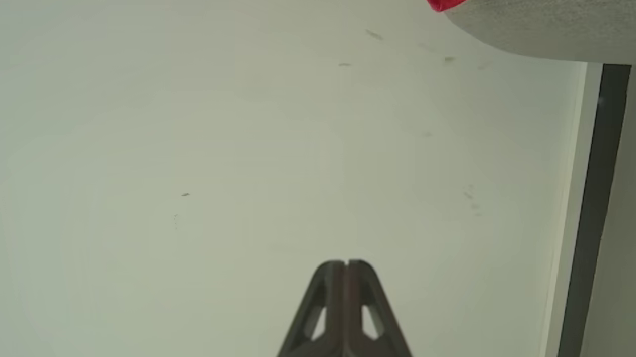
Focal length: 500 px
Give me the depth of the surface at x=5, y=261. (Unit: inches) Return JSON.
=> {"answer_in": 26.3}
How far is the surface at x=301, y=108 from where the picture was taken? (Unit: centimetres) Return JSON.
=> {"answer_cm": 62.6}
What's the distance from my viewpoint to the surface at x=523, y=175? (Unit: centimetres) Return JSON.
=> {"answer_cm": 65.5}
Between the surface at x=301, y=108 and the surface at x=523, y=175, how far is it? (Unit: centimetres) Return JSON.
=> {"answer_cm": 31.2}
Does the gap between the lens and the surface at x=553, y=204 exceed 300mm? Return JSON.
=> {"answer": true}
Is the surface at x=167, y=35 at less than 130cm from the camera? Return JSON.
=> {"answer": true}
